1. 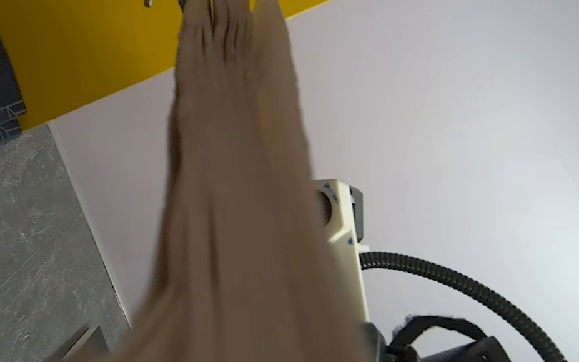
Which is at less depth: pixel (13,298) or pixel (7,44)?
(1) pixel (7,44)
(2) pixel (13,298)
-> 1
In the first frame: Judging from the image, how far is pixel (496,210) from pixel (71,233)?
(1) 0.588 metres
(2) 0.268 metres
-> 1
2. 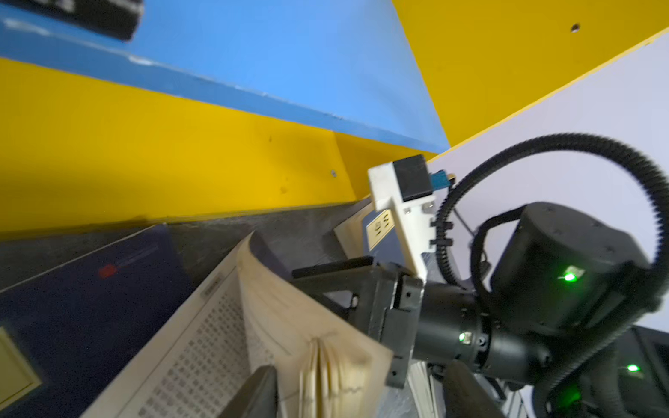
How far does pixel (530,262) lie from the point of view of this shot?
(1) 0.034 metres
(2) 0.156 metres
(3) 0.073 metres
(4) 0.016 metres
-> 2
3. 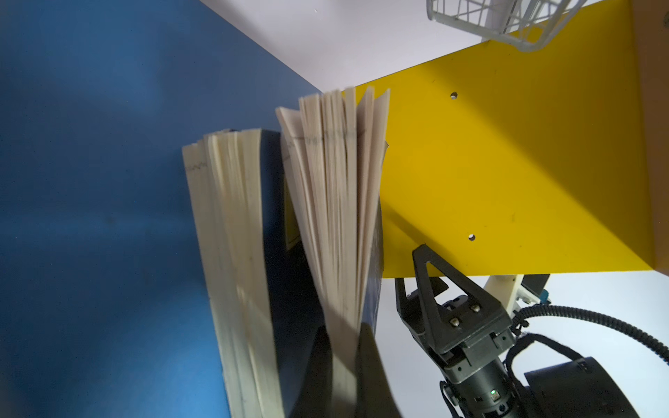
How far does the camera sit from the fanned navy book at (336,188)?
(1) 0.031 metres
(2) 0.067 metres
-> 2
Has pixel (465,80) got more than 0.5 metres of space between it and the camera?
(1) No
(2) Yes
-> 1
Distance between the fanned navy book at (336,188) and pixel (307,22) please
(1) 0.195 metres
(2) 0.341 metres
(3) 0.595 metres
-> 2
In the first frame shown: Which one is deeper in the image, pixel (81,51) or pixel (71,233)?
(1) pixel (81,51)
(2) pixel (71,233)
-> 2
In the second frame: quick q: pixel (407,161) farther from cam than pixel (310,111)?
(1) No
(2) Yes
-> 2
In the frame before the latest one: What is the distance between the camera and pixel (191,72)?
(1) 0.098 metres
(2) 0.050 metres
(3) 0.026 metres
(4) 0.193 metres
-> 1
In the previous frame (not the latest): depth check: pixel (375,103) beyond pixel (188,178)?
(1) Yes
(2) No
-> 2
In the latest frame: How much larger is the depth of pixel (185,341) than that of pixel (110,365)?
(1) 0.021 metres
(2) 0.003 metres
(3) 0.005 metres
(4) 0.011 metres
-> 1
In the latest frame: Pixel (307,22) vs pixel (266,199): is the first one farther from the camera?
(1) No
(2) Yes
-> 2
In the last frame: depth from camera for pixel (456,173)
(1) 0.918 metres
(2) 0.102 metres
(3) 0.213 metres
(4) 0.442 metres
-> 3
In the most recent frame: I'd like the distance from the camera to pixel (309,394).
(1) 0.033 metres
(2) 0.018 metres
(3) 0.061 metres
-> 3
